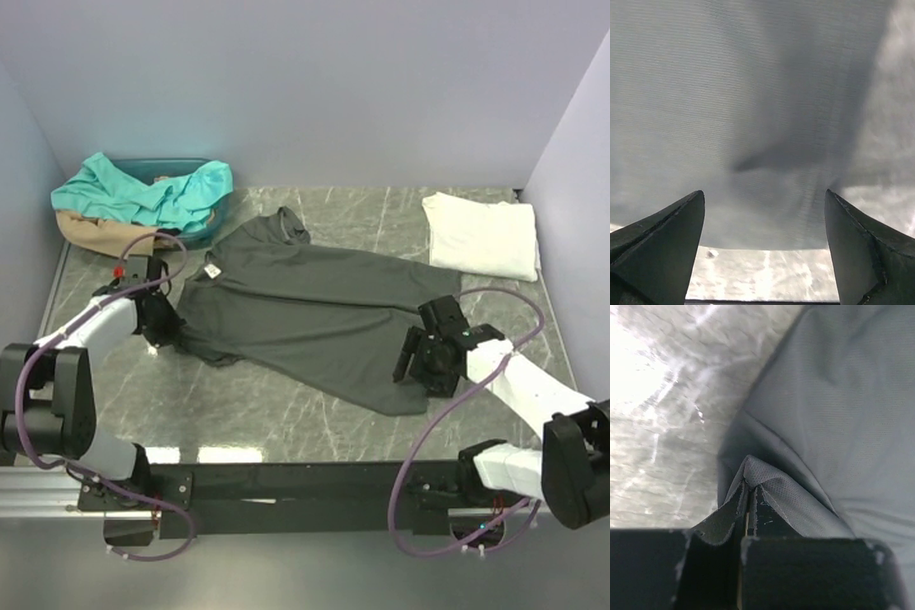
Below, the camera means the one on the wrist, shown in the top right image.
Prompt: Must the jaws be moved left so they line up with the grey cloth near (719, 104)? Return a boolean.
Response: True

